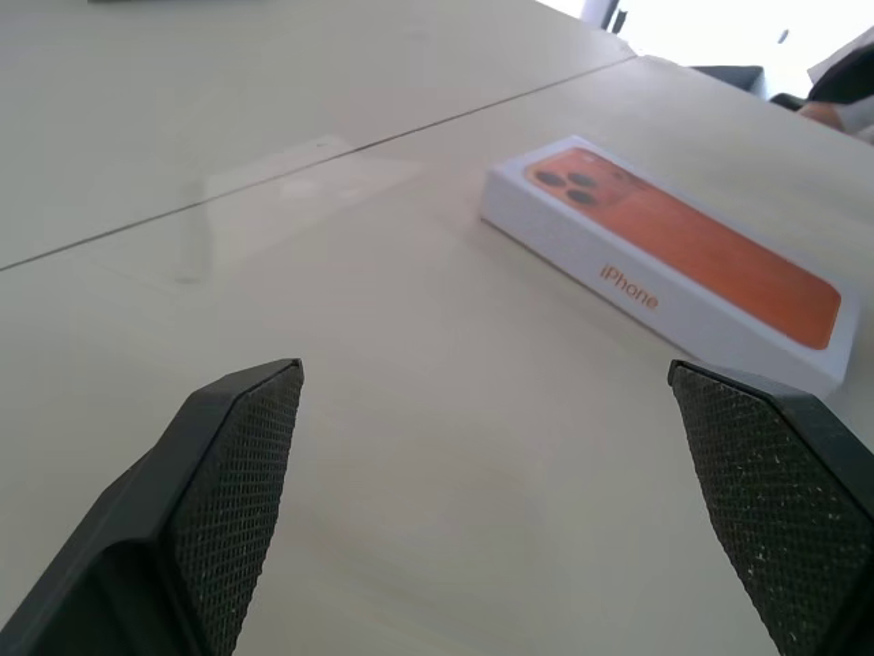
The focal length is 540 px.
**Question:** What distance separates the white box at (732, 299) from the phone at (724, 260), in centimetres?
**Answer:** 3.2 centimetres.

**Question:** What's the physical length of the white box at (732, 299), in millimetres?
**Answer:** 181 millimetres.

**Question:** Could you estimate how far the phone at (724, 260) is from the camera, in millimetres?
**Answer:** 262 millimetres.

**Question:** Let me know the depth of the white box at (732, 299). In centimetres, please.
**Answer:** 23.9 centimetres.

